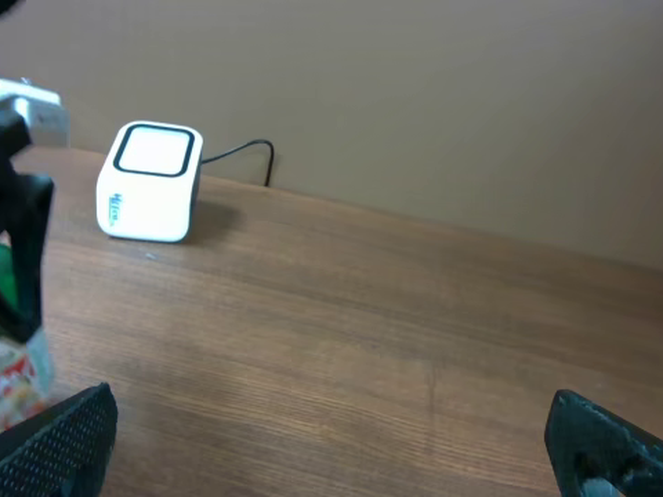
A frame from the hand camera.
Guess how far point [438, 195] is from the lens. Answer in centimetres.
around 60.6cm
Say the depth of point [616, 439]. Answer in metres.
around 0.073m
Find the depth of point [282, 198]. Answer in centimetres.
around 60.7cm
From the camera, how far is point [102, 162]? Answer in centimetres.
around 61.1cm
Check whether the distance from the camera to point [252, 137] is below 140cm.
yes
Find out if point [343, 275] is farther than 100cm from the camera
no
